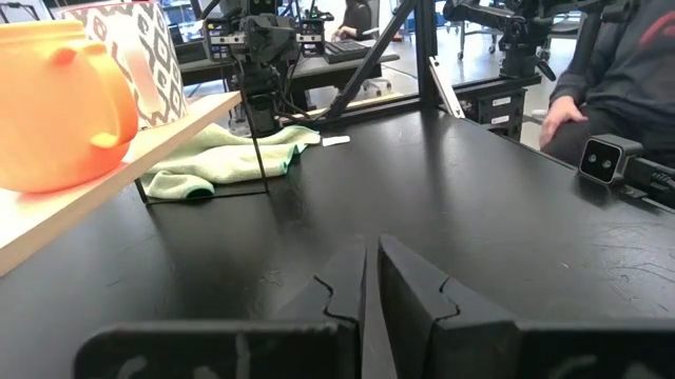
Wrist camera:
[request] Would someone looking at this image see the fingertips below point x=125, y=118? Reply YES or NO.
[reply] YES.
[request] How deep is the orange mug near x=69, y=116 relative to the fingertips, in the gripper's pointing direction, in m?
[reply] Around 0.099 m forward.
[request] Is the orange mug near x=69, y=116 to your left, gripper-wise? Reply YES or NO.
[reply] YES
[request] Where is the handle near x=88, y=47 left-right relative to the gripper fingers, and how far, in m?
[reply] About 0.145 m left, I think.
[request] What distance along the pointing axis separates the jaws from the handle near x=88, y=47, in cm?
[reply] About 9.9 cm.
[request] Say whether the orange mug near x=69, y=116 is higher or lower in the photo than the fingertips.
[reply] The orange mug near x=69, y=116 is higher in the photo.
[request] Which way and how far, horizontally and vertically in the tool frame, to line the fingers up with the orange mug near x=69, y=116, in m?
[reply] Go 0.165 m left and 0.031 m up.
